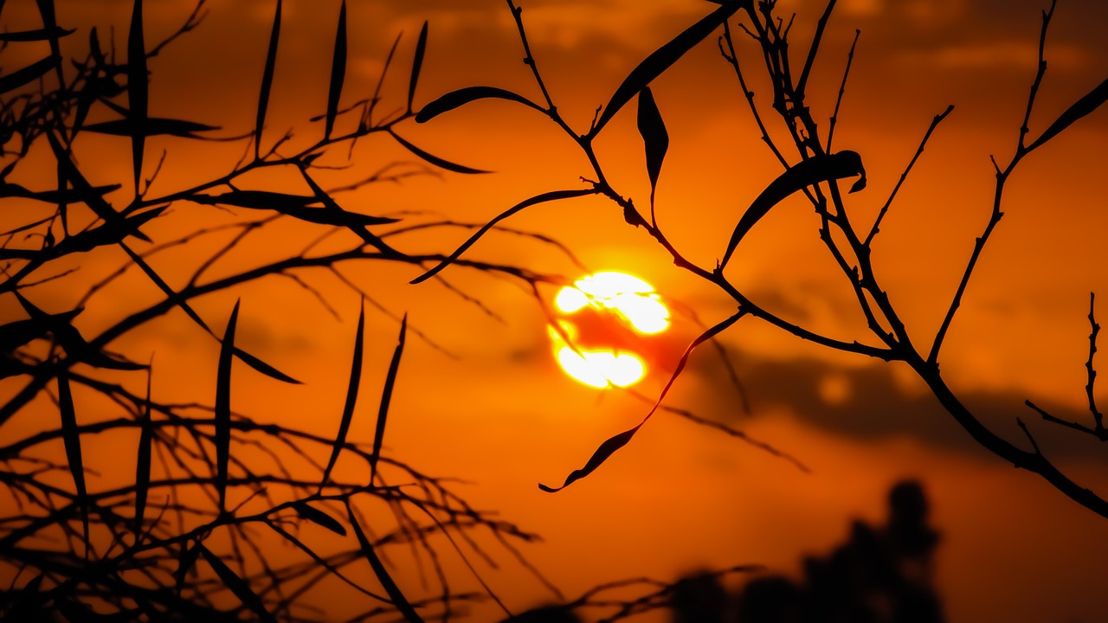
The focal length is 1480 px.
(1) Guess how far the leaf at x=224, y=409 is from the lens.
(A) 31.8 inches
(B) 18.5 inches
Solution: A
